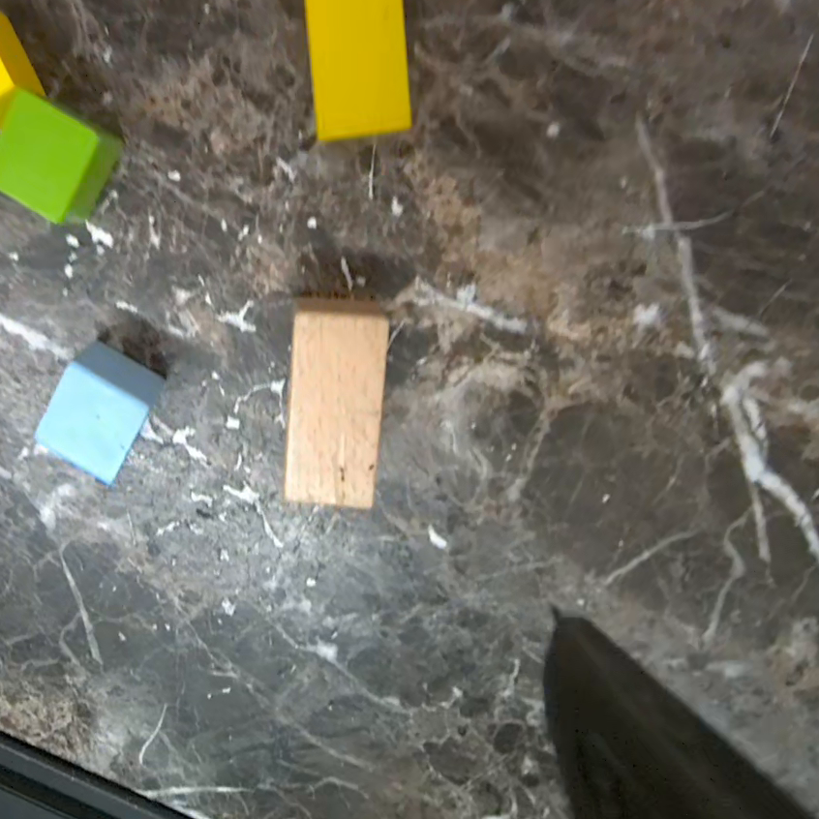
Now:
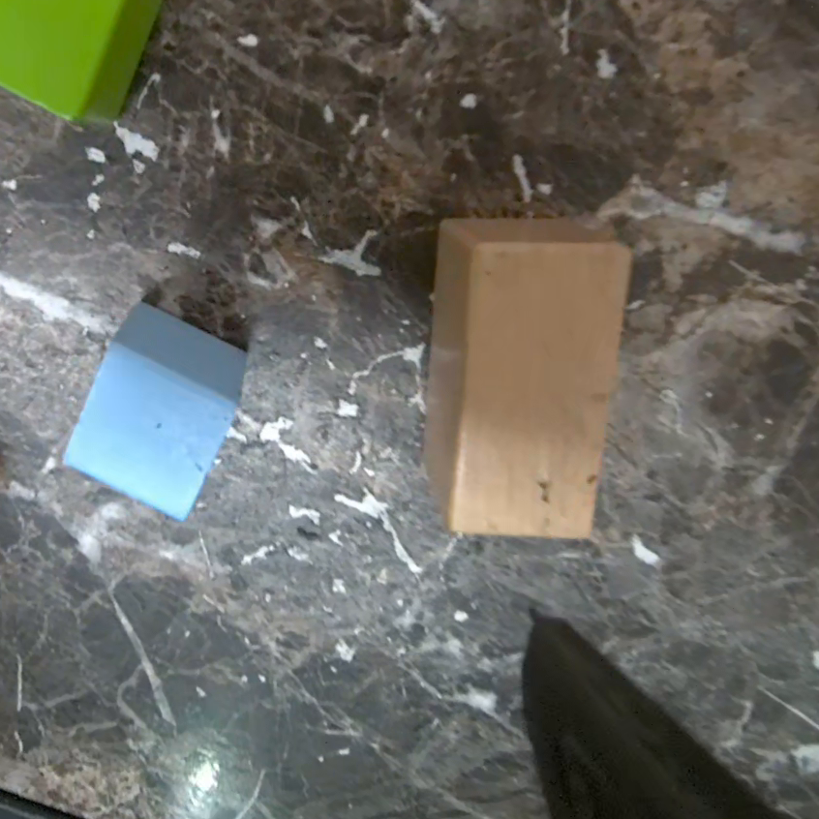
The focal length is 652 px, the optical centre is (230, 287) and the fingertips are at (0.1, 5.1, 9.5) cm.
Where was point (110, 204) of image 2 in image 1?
[79, 273]
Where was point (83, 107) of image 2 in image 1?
[64, 215]
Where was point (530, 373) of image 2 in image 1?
[331, 396]
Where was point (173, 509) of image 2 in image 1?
[109, 490]
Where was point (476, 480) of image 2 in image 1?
[300, 464]
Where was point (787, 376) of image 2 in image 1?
[523, 415]
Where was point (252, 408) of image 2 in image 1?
[167, 419]
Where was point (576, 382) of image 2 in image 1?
[360, 403]
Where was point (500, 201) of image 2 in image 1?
[333, 287]
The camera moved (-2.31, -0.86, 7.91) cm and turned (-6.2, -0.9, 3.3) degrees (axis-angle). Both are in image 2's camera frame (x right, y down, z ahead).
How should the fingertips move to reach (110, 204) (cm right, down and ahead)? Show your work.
In image 1: (79, 273)
Lens distortion: small
With the camera's turn undone = (79, 273) rotated by (6.2, 0.9, -3.3) degrees = (86, 211)
Parallax in x = 86 - 110 = -24 px
Pixels from centre = 86 - 230 = -144 px
Depth = (focal length × move right - pixels from centre × move ahead) / parallax = (652 × (-2.31) - (-144) × 7.91) / (-24) = (-1506.12 - (-1139.04)) / (-24) = -367.08 / (-24) = 15.3 cm
Right of the camera ≈ -2.8 cm
Down from the camera ≈ -1.8 cm
From the fingertips = (right, down, depth) - fingertips = (-2.8, -1.8, 15.3) - (0.1, 5.1, 9.5) = (-2.9, -6.9, 5.8) cm
Would closing now pinch that exact spot? no
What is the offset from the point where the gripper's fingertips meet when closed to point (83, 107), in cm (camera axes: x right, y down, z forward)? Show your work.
In image 1: (64, 215)
Lens distortion: small, but non-square pixels can throw off triangulation
Depth ≈ 12.4 cm
Right of the camera ≈ -2.8 cm
Down from the camera ≈ -3.2 cm
From the fingertips = (right, down, depth) - fingertips = (-2.8, -3.2, 12.4) - (0.1, 5.1, 9.5) = (-2.9, -8.3, 2.9) cm
Would closing now pinch that exact spot? no
